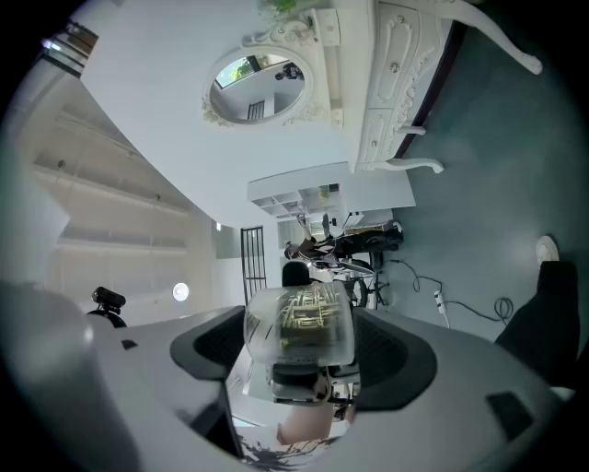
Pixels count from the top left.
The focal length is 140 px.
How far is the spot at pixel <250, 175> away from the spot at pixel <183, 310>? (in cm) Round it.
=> The distance is about 428 cm.
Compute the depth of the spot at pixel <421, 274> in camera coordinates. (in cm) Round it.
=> I'd say 128 cm.
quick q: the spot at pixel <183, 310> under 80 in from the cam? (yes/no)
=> No.
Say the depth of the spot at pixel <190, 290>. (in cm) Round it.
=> Roughly 347 cm from the viewpoint.
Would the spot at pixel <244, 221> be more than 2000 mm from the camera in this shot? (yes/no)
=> Yes.
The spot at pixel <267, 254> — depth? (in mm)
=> Around 3911 mm.
